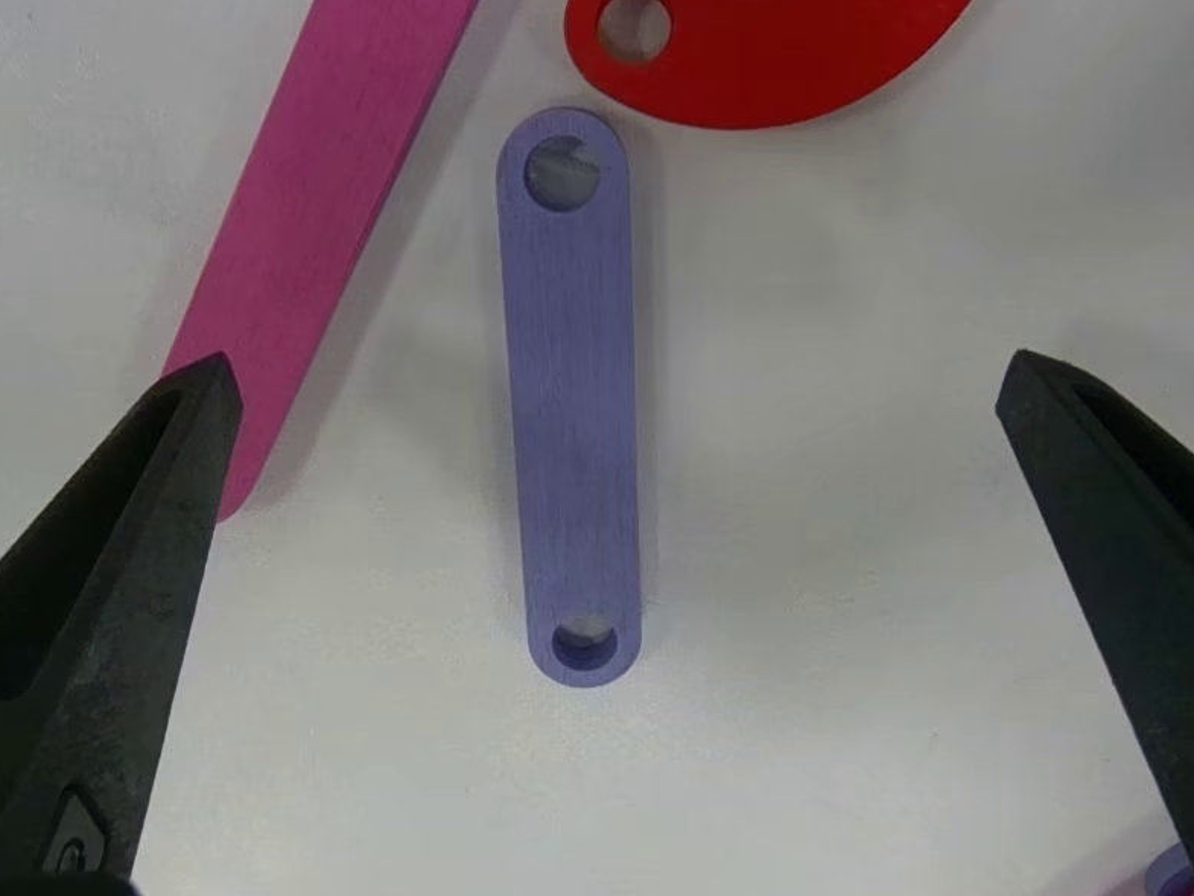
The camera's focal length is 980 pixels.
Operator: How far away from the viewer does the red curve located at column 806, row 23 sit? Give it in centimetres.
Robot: about 12.6 centimetres
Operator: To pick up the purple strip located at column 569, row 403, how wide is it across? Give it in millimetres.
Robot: about 18 millimetres
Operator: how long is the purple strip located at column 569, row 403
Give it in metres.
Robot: about 0.088 metres
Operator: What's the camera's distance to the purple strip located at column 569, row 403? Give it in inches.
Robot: about 5.6 inches
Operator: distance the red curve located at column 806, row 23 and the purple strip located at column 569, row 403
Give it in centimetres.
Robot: about 6.0 centimetres
